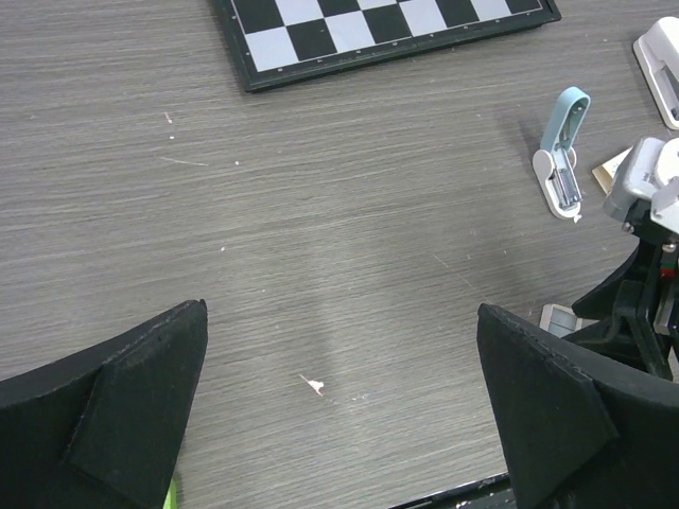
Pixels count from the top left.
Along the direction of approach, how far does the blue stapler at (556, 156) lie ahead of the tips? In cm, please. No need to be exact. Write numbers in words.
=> twenty-four centimetres
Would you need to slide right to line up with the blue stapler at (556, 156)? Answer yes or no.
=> yes
